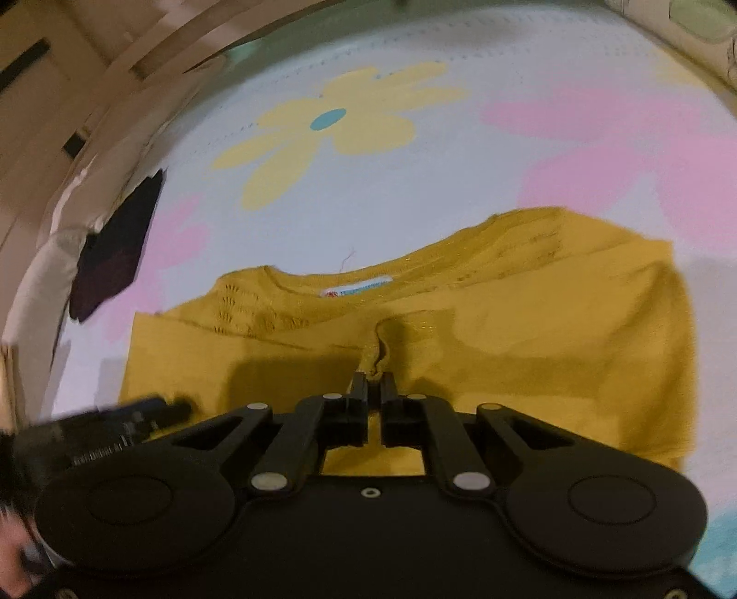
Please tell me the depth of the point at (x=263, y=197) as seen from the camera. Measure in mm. 347 mm
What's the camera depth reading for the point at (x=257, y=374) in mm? 238 mm
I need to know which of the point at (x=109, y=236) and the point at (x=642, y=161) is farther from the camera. The point at (x=109, y=236)
